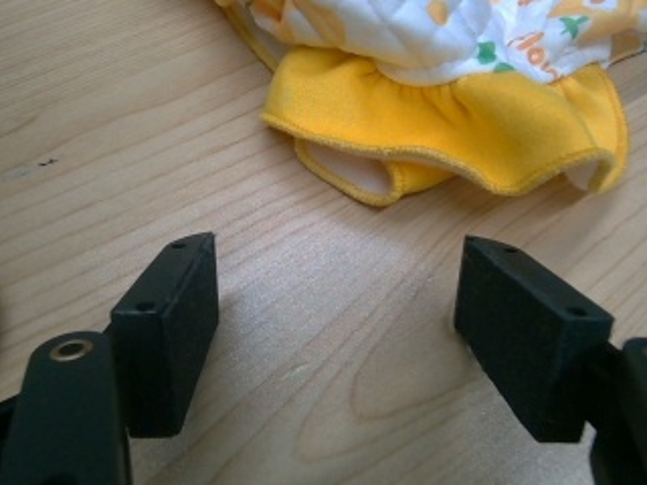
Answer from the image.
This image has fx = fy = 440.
I'm trying to tell which is farther from the camera, the spot at (631, 352) or the spot at (19, 29). Format: JSON
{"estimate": "spot at (19, 29)"}

Report the point-to-point distance between the spot at (401, 142) and the spot at (631, 352). (in centimetres) Format: JSON
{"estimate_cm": 7.3}

Compute the depth of the spot at (401, 142) in camera coordinates. (in centimetres) Format: JSON
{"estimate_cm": 11.9}

depth from camera for the spot at (492, 221)
(in centimetres) Format: JSON
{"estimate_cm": 12.6}

How far away does the spot at (203, 431) sit from the point where this was shot (centimetres)? Format: JSON
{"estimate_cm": 9.4}

does the spot at (504, 415) exceed 6 cm in distance from the camera
Format: JSON
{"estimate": true}

Let me know the depth of the spot at (563, 31). (in centimetres) Format: JSON
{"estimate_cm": 13.1}

Give the 3D distance separating the spot at (492, 221) and the spot at (504, 415). (in centimetres) Format: JSON
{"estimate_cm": 5.2}

